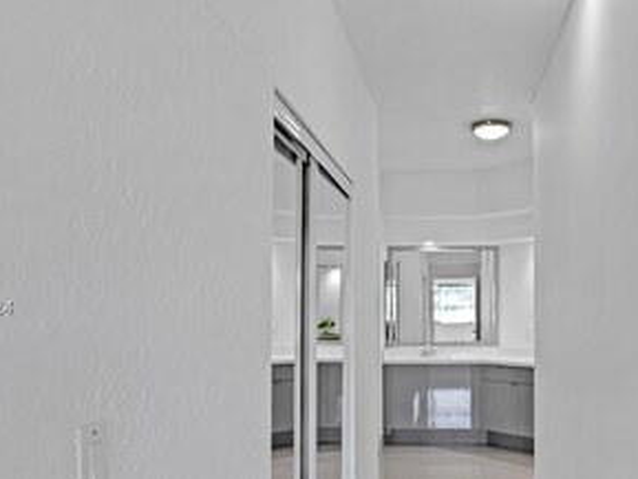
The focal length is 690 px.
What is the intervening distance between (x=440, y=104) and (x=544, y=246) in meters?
1.31

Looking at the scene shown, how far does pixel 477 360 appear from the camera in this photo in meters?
6.45

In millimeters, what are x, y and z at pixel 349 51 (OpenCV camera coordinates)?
(183, -956, 3684)

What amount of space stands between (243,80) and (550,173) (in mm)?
2342

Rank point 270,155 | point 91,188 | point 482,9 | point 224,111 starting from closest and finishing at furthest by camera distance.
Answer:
point 91,188 < point 224,111 < point 270,155 < point 482,9

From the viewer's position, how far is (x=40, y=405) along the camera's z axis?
100 cm

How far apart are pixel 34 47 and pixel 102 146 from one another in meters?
0.19

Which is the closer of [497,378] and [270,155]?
[270,155]

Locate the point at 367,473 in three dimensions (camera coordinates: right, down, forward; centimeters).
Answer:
(29, 138, 394)

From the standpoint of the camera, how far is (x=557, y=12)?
3.21m

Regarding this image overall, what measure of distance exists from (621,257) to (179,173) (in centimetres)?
138

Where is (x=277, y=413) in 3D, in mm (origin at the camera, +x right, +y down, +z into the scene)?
(-133, 591, 2319)

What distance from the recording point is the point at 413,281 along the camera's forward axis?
7.17 m

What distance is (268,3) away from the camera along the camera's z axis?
2162 millimetres

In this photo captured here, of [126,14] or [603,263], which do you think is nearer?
[126,14]

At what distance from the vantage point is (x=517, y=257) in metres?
6.82

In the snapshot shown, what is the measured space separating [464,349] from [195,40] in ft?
19.3

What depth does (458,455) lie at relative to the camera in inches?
236

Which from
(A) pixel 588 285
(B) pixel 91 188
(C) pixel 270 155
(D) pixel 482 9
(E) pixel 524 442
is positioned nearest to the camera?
(B) pixel 91 188

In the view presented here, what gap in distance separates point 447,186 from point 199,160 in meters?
5.53

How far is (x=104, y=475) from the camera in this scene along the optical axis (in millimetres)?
1145

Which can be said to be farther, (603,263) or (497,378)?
(497,378)

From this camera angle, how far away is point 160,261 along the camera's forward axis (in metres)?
1.37
